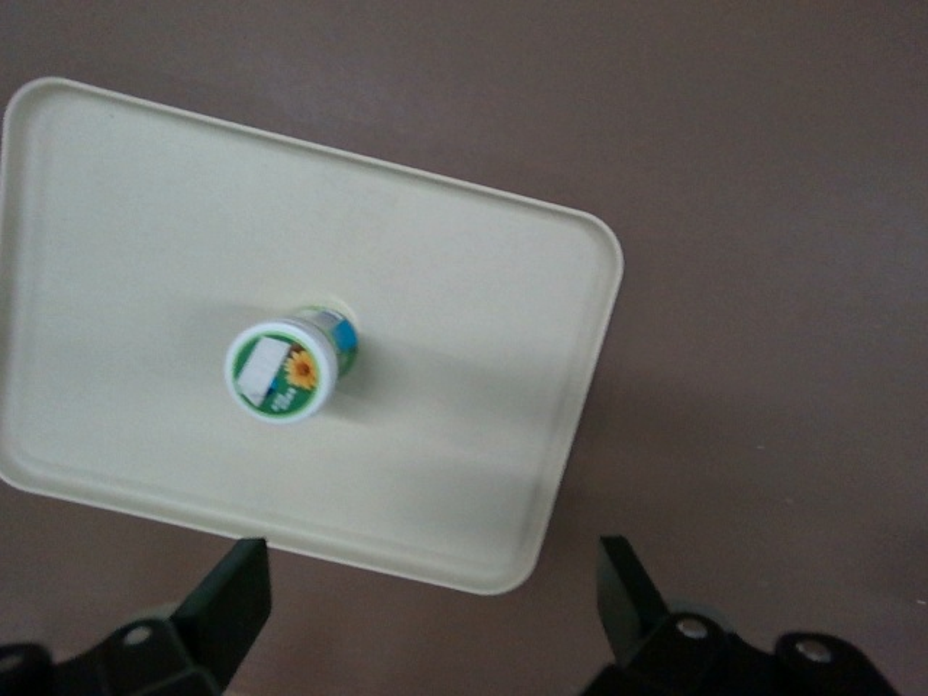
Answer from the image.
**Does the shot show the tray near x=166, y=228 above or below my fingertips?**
above

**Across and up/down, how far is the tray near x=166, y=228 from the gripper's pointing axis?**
left: 0.185 metres / up: 0.104 metres

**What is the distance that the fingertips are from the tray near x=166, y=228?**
about 0.299 metres

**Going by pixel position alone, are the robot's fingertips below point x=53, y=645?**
no

